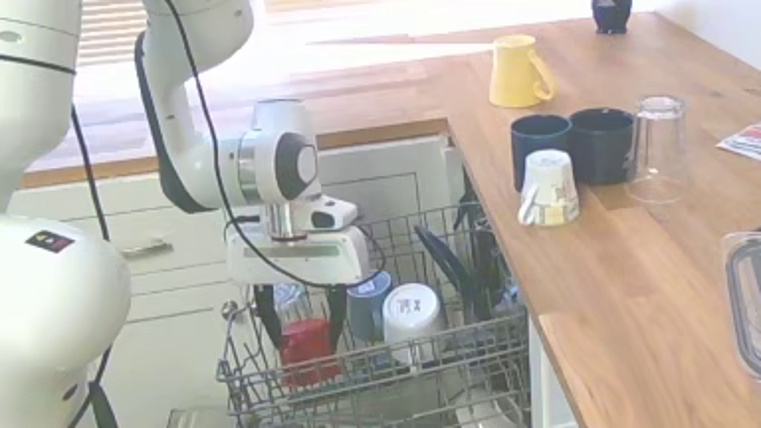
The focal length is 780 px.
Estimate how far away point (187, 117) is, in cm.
93.6
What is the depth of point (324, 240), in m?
1.065
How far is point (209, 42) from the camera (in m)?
0.805
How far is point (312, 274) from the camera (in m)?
1.072
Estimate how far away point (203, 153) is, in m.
0.946
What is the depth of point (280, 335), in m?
1.116
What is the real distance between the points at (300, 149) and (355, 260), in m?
0.183
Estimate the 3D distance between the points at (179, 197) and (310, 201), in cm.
17.1
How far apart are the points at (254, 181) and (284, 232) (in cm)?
13.8
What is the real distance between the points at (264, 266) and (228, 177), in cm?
19.3
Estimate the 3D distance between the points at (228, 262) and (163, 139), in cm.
24.8
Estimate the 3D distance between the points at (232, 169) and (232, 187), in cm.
2.3
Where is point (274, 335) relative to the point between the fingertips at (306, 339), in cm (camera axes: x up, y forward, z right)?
0.7, -0.4, -4.4
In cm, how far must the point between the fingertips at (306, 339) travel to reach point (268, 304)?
7.4
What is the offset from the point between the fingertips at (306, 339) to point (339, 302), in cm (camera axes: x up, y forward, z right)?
5.8, -1.9, 5.2
